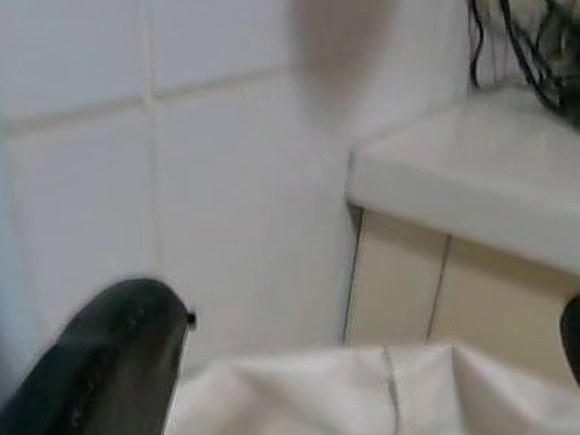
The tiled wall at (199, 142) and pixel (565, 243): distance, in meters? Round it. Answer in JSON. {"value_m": 0.20}
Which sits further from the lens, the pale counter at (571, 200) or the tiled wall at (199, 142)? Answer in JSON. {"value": "pale counter"}
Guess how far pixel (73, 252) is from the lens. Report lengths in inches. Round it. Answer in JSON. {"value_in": 8}
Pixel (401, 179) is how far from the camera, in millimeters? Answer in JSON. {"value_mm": 352}
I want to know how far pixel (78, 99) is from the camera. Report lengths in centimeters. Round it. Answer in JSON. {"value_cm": 19}
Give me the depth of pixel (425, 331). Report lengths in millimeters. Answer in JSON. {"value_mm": 357}
